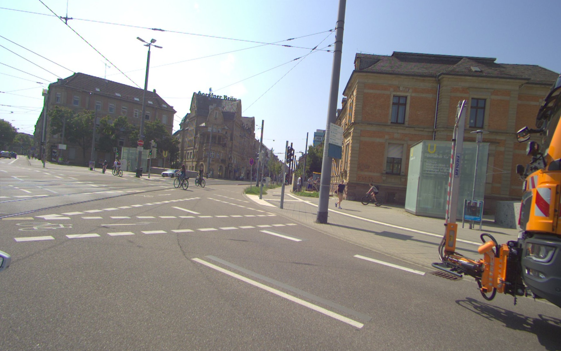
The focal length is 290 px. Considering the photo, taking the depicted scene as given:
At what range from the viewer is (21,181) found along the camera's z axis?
14607mm

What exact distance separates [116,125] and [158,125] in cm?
817

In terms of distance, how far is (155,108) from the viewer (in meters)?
71.2

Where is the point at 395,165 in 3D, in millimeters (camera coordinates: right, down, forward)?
(11953, -1835, 30411)

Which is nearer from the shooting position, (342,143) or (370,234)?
(370,234)

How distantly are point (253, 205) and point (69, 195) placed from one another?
26.8 ft

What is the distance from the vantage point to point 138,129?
203 feet

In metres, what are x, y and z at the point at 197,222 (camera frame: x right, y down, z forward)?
(-2.50, 1.10, 8.49)

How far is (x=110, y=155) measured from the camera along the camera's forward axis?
66.3 m

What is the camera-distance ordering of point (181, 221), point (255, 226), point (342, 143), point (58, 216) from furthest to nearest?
point (342, 143) > point (255, 226) > point (181, 221) > point (58, 216)

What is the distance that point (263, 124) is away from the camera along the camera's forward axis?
1257 inches

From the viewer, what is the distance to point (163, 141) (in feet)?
221

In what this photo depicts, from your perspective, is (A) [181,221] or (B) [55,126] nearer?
(A) [181,221]

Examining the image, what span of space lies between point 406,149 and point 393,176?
249 cm

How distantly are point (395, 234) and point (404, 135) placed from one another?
17423 millimetres

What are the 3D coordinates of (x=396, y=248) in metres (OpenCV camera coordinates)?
(3.17, 1.72, 8.00)

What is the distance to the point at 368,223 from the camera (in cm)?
1212

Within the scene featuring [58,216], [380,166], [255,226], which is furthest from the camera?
[380,166]

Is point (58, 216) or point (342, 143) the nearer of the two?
point (58, 216)

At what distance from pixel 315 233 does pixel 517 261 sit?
5939 mm

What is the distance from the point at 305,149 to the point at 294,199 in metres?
49.9

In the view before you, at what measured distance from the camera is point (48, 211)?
7292 millimetres

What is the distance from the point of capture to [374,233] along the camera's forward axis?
9.91 meters
